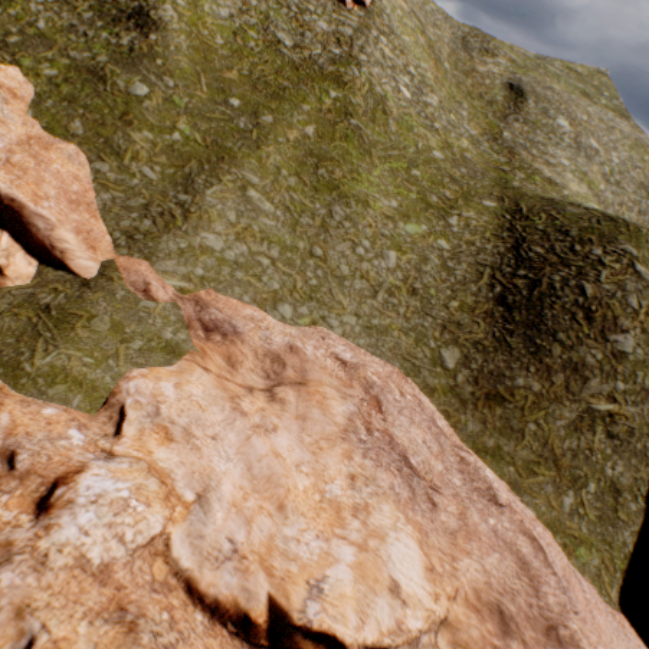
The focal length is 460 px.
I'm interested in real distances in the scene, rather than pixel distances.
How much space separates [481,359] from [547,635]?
1386 cm

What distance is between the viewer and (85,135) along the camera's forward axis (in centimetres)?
2768

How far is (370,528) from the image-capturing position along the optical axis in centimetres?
1814

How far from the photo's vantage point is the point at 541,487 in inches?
975

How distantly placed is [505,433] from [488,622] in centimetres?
1023

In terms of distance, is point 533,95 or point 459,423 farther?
point 533,95

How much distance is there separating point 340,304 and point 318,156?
12677 mm

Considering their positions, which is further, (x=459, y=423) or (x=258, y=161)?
(x=258, y=161)

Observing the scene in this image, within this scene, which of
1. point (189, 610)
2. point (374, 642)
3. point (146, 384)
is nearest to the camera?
point (189, 610)

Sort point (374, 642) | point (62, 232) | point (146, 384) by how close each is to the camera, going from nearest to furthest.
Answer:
point (374, 642) < point (146, 384) < point (62, 232)

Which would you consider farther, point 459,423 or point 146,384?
point 459,423

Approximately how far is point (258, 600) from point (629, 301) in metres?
27.7

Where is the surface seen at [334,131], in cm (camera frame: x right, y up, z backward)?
(73, 1482, -3560)

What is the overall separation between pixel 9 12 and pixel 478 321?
1510 inches

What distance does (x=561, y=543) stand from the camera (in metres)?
23.9

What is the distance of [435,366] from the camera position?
2716cm

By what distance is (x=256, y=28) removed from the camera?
39.5 metres

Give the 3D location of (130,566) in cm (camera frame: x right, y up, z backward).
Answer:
(-605, -752, -1406)

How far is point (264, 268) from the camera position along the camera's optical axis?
86.3 ft

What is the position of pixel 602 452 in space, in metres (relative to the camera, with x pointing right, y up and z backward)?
(15.71, -7.28, -26.55)

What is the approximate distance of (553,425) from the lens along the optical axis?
26316mm

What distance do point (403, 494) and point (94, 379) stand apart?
14154 mm

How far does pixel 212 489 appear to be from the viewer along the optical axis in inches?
671
